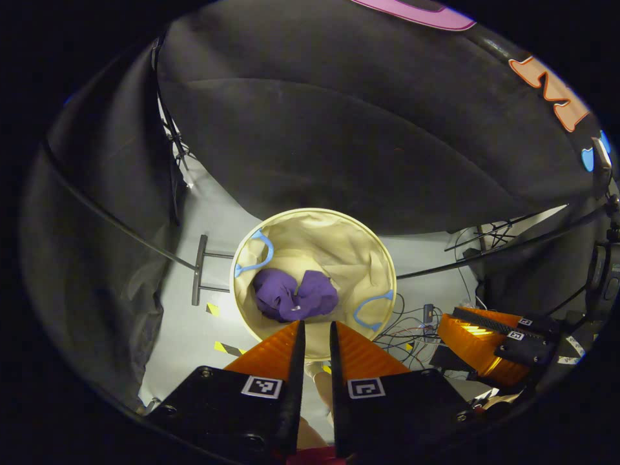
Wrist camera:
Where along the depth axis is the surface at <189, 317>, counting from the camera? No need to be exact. 606 millimetres
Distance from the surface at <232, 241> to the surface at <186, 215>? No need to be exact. 225 millimetres
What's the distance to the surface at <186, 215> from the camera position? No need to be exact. 686 millimetres
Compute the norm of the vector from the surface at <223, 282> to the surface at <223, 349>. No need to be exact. 293 millimetres
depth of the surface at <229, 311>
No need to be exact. 641 millimetres
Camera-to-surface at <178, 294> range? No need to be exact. 620 millimetres
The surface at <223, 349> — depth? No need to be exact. 594 millimetres
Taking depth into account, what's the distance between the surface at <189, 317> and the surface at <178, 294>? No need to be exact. 102 millimetres
